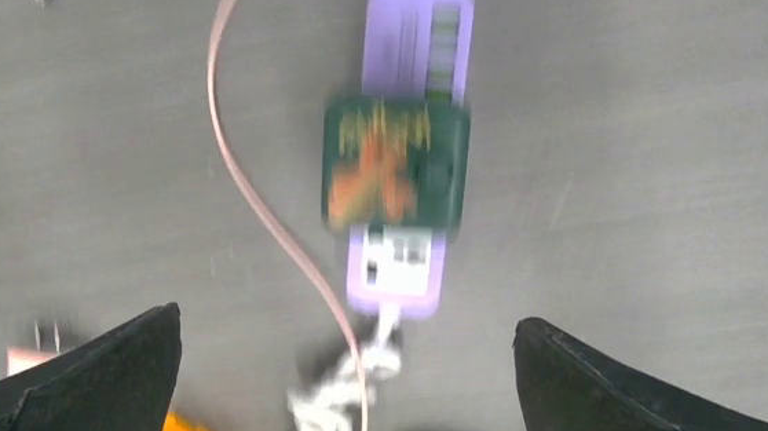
[request] From where this photo was taken, how far away is the purple socket strip at (417,30) in cm? Roughly is fine. Format: JSON
[reply] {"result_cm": 27}
[request] Does the hand's line of travel pass the purple socket strip at (417,30) at a distance of 2 centimetres or less? Format: JSON
[reply] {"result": false}
[request] What's the remaining forward stroke to the green plug at (397,179) in cm? Roughly is fine. Format: JSON
[reply] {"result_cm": 9}
[request] Which side of the fingers is the green plug at (397,179) on, and how far over in cm? Roughly is fine. Format: JSON Positive means right.
[reply] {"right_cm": 2}
